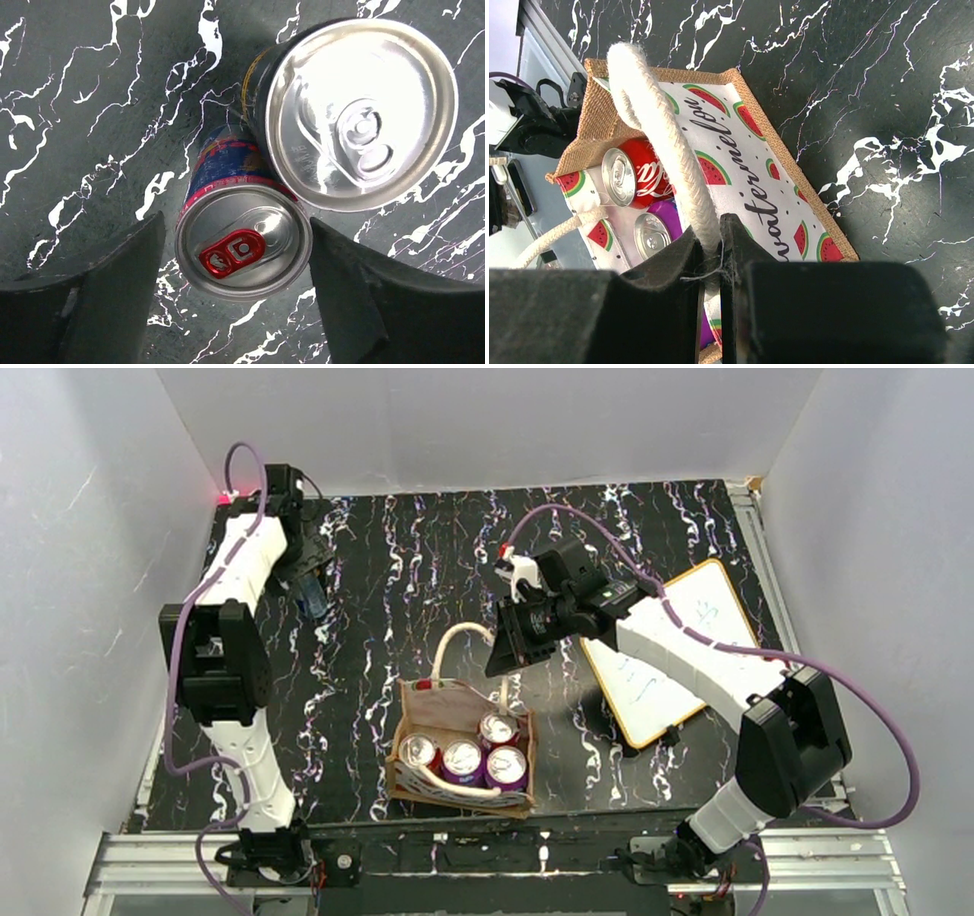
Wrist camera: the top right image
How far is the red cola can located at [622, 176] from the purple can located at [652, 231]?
5.5 cm
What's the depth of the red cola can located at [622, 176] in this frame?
26.0 cm
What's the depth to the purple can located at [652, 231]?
25.4 cm
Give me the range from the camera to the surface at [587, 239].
26.7 cm
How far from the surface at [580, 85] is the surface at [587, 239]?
33.1 cm
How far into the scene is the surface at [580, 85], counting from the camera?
48.8 cm
